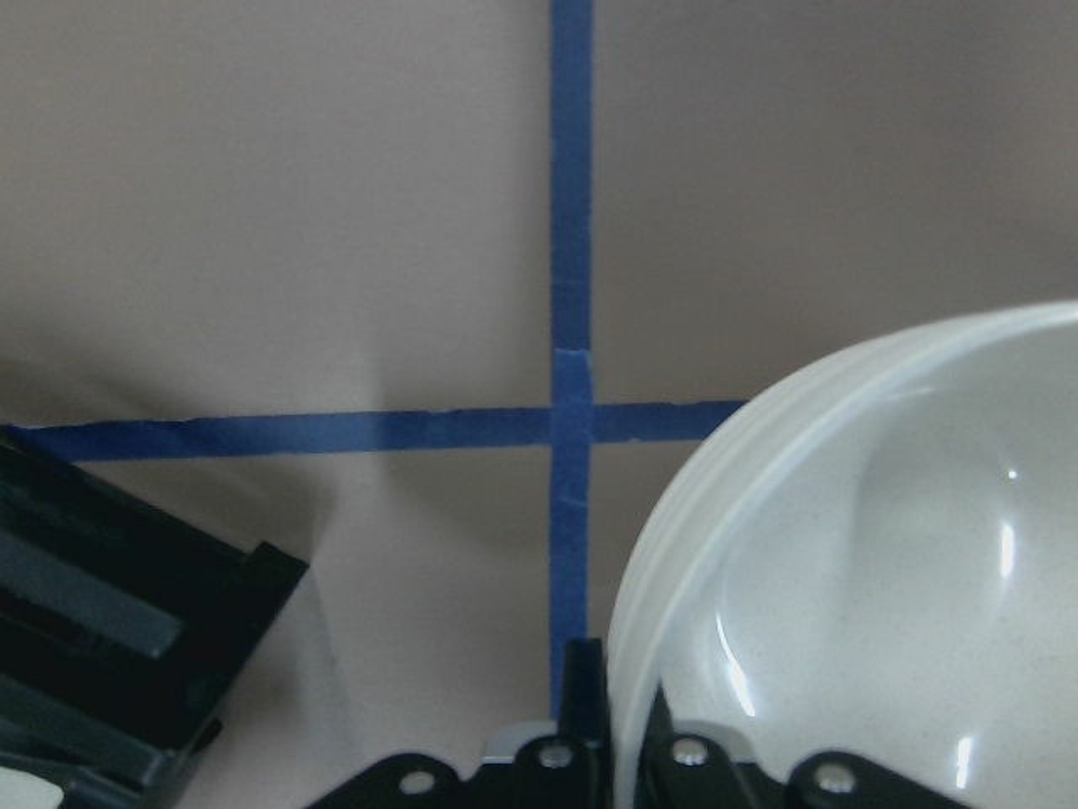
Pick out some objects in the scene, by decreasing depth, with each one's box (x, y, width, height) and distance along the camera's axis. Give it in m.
blue tape: [595, 401, 148, 42]; 0.195 m
blue tape: [12, 408, 539, 54]; 0.194 m
blue tape: [549, 0, 44, 713]; 0.181 m
black plastic object: [0, 433, 307, 376]; 0.151 m

